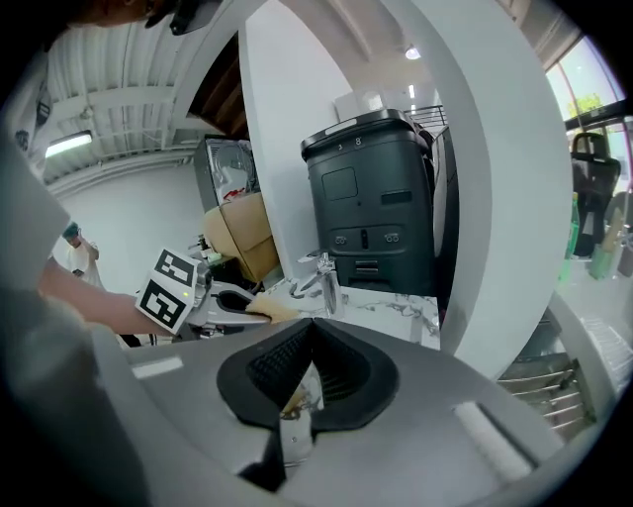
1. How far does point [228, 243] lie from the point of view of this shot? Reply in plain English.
From the viewpoint of this photo, point [228, 243] is 73.9 centimeters away.
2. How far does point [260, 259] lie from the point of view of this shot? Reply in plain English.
From the viewpoint of this photo, point [260, 259] is 82.3 centimeters away.
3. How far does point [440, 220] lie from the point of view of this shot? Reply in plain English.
From the viewpoint of this photo, point [440, 220] is 74.6 centimeters away.
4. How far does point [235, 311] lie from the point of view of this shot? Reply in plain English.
From the viewpoint of this photo, point [235, 311] is 20.1 centimeters away.
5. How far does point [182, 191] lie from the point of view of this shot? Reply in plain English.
From the viewpoint of this photo, point [182, 191] is 227.7 centimeters away.
